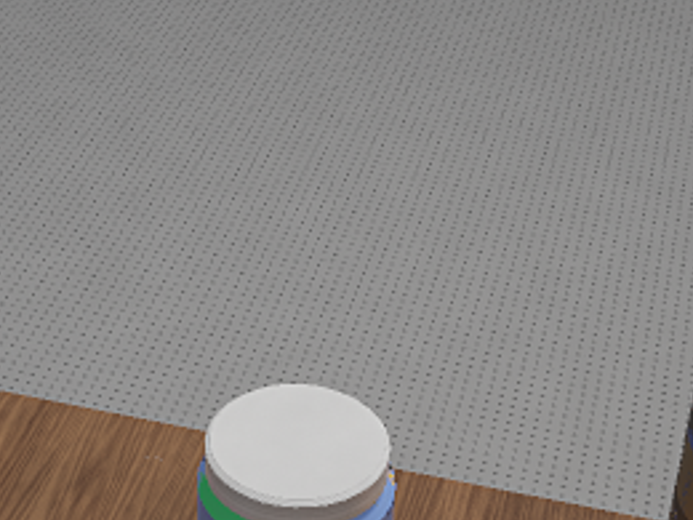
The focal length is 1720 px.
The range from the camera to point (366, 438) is 63 centimetres.
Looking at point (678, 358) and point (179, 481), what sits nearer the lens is point (179, 481).
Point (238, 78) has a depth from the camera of 261 centimetres.
